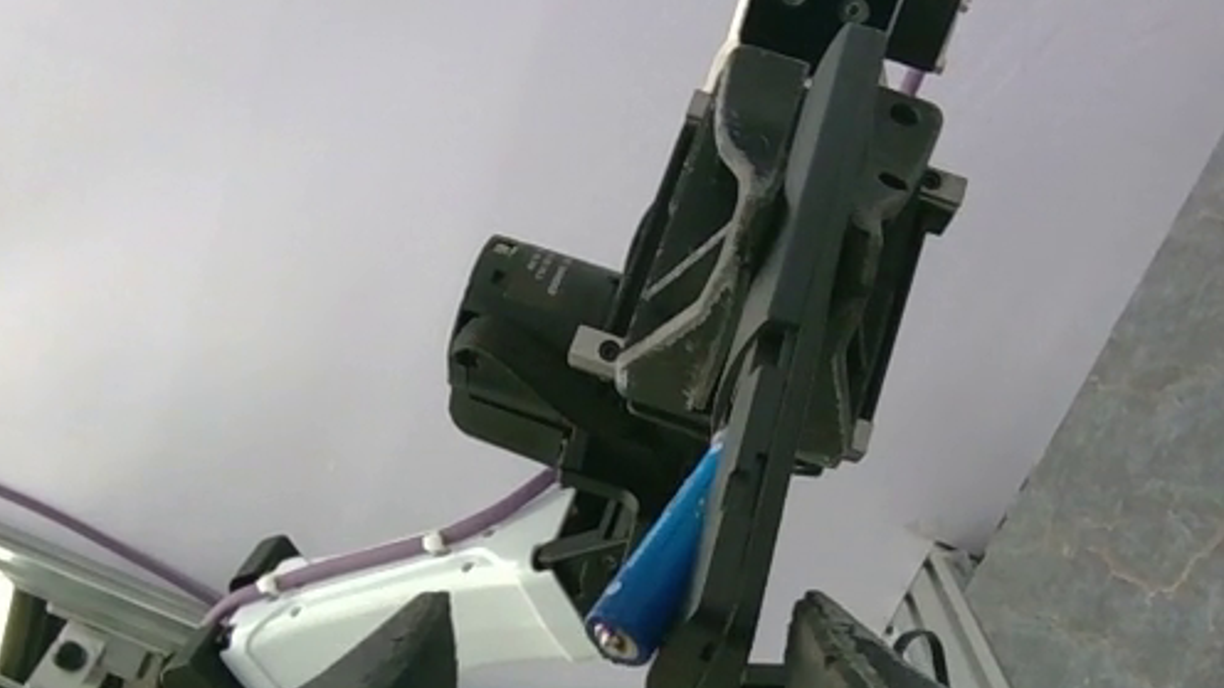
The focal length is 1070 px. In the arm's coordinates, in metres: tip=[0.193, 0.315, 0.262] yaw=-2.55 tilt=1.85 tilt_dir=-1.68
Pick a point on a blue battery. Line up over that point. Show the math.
Blue battery: at (632, 617)
Where the gripper would land: (622, 612)
Offset right in the image ≈ 0.001 m
Offset up in the image ≈ -0.003 m
Image right, in the arm's axes = (cos(yaw), sin(yaw)) = (cos(-2.55), sin(-2.55)) = (-0.830, -0.558)
Image up, in the arm's axes = (-sin(yaw), cos(yaw)) = (0.558, -0.830)
Move = offset right × image right + offset up × image up = 0.001 × (-0.830, -0.558) + (-0.003) × (0.558, -0.830) = (-0.003, 0.002) m
Target = tip + move = (0.193, 0.315) + (-0.003, 0.002) = (0.190, 0.317) m
Length of the move = √((-0.003)² + 0.002²) = 0.004 m
Lined up before moving (within 0.02 m)? 0.004 < 0.02, so yes
